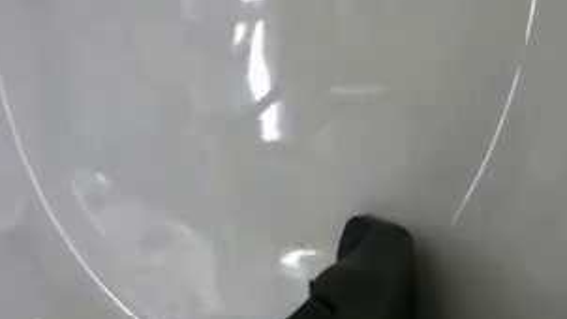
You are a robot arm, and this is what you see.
Depth estimate for the surface at (96,57), please. Use centimetres. Roughly is fine. Format: JSON

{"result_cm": 17}

How far is the surface at (104,267) beyond the surface at (337,62) as seen from the camera (centimetres)? Roughly is fine. Format: JSON

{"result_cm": 5}

Does the gap between the lens and the surface at (40,87) exceed 8.8 cm? Format: JSON

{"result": true}

Work out how far the surface at (295,134) is from the camera's viewpoint. Use centimetres. Roughly is fine. Format: JSON

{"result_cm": 13}

Estimate depth: the surface at (209,316). Use centimetres. Roughly is fine. Format: JSON

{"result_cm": 15}

How far away does the surface at (348,216) sit from the point where this was shot (centimetres)? Roughly is fine. Format: JSON

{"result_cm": 12}

